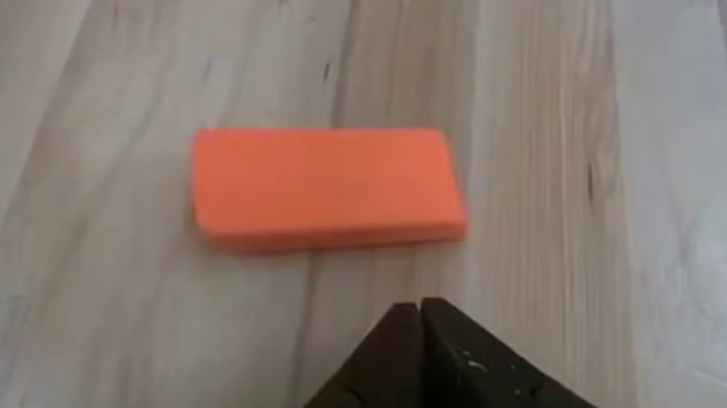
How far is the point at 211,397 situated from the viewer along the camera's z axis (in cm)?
10.1

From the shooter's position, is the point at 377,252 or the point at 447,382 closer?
the point at 447,382

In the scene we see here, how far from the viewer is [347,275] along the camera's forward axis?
0.118 m

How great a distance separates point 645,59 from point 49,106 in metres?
0.155

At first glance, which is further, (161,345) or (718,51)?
(718,51)

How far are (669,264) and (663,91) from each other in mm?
55

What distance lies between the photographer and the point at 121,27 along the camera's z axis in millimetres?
123

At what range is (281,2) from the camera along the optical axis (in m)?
0.140

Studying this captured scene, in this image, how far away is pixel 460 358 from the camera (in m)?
0.080

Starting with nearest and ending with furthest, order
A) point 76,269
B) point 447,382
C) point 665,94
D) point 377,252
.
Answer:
1. point 447,382
2. point 76,269
3. point 377,252
4. point 665,94

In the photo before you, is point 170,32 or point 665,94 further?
point 665,94

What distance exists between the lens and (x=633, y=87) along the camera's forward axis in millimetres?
170

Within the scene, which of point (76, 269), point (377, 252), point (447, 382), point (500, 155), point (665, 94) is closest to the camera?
point (447, 382)

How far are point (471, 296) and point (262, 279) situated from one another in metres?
0.044

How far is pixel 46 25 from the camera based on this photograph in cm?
11.8

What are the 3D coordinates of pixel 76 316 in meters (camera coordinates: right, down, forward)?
(-0.047, 0.018, 0.099)

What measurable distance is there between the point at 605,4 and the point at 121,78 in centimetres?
13.8

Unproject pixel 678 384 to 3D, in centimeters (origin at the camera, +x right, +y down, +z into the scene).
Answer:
(7.1, 4.1, 13.6)

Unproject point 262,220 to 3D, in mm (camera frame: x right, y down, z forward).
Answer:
(-18, 3, 107)

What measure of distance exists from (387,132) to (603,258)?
0.062 m

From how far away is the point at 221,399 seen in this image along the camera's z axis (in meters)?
0.101

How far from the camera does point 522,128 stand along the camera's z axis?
0.150 meters

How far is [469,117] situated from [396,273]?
0.045 metres
